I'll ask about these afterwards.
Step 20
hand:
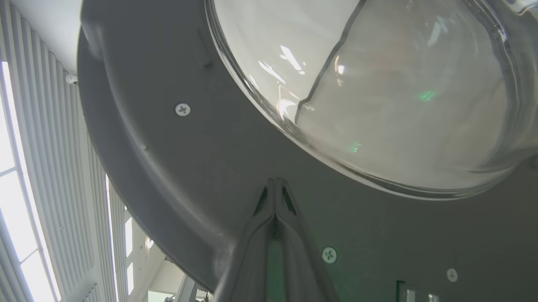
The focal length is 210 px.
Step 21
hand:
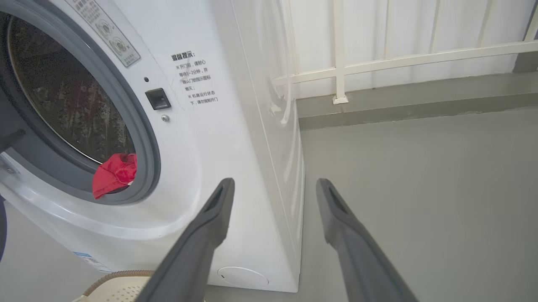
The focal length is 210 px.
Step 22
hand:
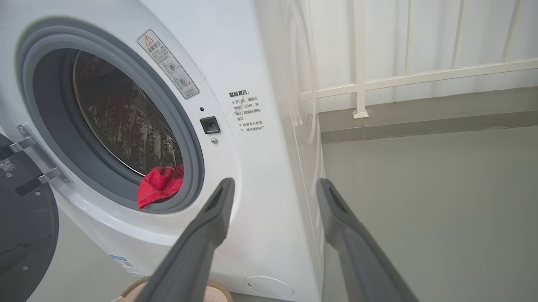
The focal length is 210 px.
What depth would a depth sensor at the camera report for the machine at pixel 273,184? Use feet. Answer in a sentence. In this image, the depth of the machine at pixel 273,184 is roughly 0.8 ft.
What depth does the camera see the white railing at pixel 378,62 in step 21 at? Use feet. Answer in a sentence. The depth of the white railing at pixel 378,62 in step 21 is 2.8 ft.
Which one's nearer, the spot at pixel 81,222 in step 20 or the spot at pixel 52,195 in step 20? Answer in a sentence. Comparing how far the spot at pixel 81,222 in step 20 and the spot at pixel 52,195 in step 20 are from the camera, the nearer is the spot at pixel 52,195 in step 20.
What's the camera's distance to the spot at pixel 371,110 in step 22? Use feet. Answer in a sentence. Along the camera's viewing axis, the spot at pixel 371,110 in step 22 is 3.3 ft out.
